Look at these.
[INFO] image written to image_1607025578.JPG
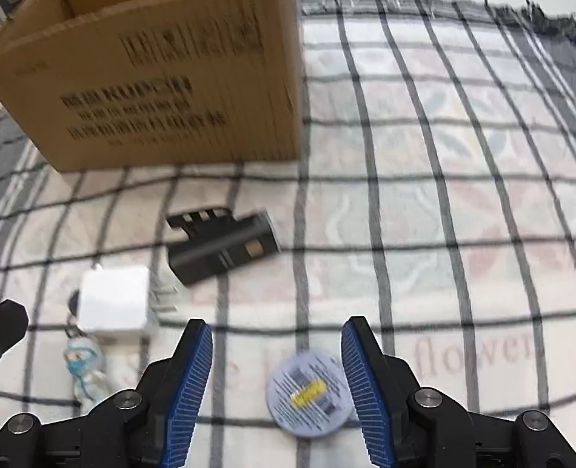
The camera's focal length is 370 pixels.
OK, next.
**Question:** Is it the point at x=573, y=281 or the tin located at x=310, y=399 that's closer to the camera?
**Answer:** the tin located at x=310, y=399

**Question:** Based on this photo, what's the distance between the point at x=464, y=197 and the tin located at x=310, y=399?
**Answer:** 18.1 cm

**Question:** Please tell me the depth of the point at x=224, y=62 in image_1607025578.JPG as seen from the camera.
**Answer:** 19.8 cm

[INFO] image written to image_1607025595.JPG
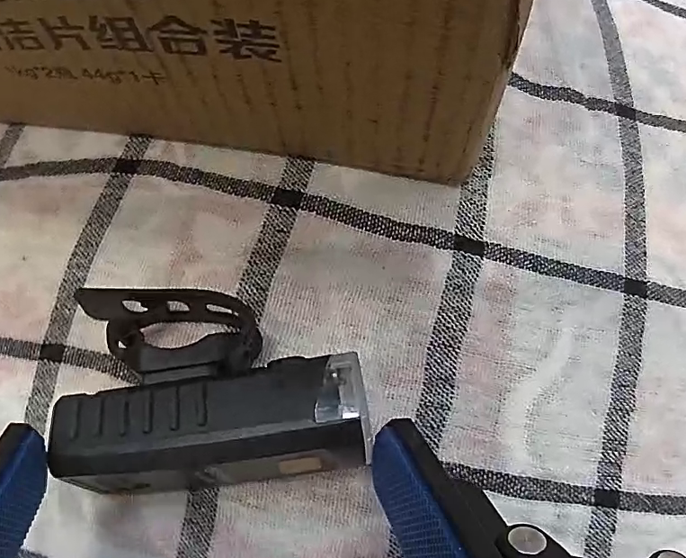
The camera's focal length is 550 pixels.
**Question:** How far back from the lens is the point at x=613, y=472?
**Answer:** 12.8 cm

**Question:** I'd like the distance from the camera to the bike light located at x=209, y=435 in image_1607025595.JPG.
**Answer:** 10.5 cm

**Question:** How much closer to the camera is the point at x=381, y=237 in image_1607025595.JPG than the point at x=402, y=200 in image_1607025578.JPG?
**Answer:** 11.4 cm

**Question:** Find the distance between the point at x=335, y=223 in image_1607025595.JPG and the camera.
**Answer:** 15.0 cm

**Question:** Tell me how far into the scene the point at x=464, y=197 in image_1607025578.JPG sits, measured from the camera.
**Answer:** 25.8 cm

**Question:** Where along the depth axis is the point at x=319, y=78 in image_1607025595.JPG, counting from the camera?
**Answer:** 11.6 cm

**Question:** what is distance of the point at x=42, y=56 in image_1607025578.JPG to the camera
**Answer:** 18.3 cm

